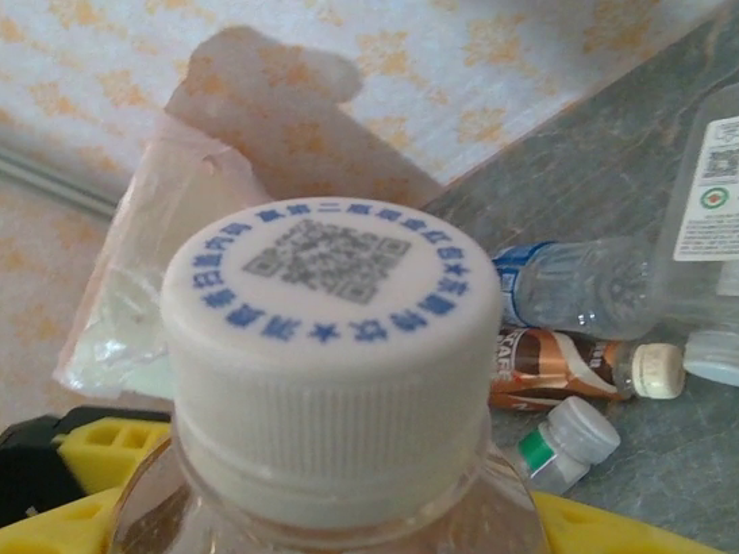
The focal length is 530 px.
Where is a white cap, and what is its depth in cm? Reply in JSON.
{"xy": [331, 323], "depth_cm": 5.9}
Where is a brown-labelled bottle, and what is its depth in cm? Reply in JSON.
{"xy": [543, 368], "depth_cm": 34.4}
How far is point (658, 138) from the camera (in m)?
0.385
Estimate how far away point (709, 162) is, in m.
0.289
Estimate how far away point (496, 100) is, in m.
0.490
